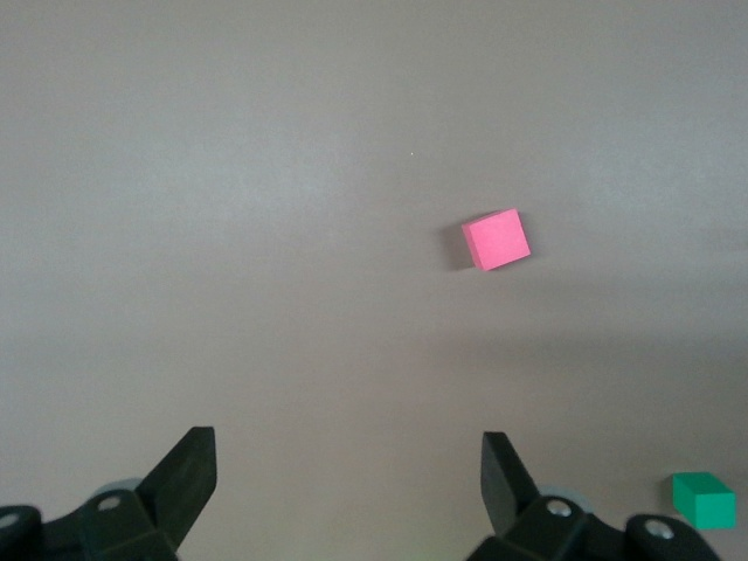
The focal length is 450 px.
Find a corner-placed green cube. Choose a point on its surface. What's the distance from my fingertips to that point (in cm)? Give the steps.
Where the fingertips would meet: pixel (349, 456), depth ≈ 16.4 cm
Corner-placed green cube: pixel (704, 499), depth ≈ 58.5 cm
Ahead = object depth - fingertip depth = 58.5 - 16.4 = 42.1 cm
Right of the fingertips ≈ 43.5 cm
Down from the fingertips ≈ 21.6 cm
Total distance = √(ahead² + right² + down²) = √(42.1² + 43.5² + 21.6²) = 64.3 cm
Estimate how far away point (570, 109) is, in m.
0.573
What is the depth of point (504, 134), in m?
0.581
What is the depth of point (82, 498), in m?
0.681
